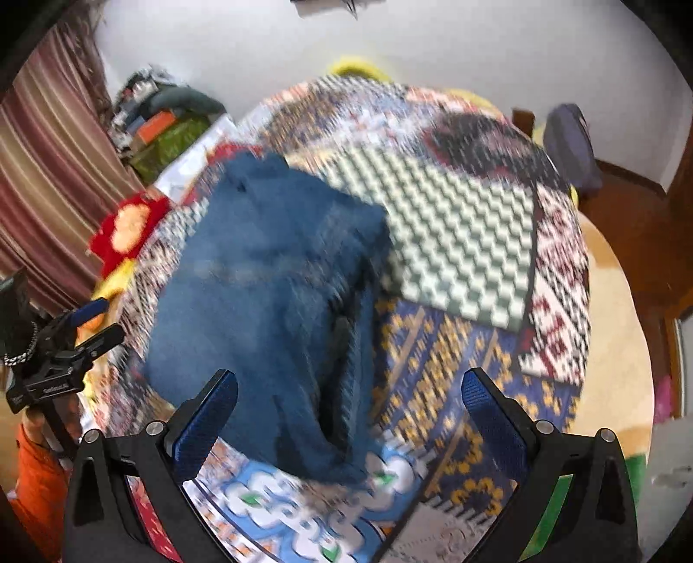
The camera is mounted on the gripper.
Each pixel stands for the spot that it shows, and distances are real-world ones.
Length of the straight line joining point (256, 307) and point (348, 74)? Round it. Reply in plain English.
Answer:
About 1.40 metres, straight-line.
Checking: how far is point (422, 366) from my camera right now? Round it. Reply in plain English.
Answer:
About 0.22 metres from the camera.
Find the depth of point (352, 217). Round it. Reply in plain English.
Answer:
About 0.20 metres from the camera.
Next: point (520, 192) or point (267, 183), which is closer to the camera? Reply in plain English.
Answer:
Point (267, 183), I think.
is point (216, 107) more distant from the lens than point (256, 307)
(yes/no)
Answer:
Yes.
